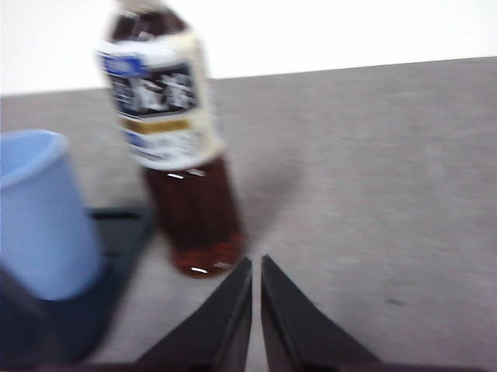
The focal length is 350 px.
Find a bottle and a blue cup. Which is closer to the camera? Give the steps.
Bottle: pixel (151, 56), depth ≈ 18.4 cm
Blue cup: pixel (50, 249), depth ≈ 23.9 cm
Compare the depths: 18.4 < 23.9
Closer: bottle
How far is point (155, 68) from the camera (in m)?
0.186
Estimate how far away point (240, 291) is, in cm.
9.5
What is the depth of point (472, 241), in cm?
27.6
